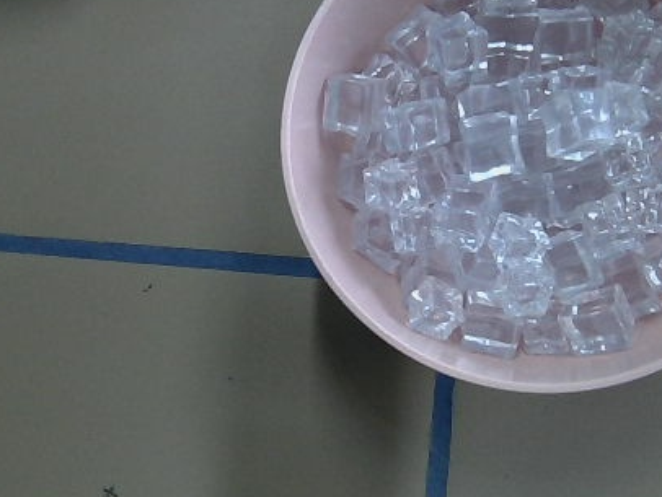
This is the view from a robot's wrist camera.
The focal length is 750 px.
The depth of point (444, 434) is 370 mm.
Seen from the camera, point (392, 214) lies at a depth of 333 mm.
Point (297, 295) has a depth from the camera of 392 mm.
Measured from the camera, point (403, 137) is 337 mm away.
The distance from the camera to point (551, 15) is 328 mm.
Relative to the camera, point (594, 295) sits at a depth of 313 mm.
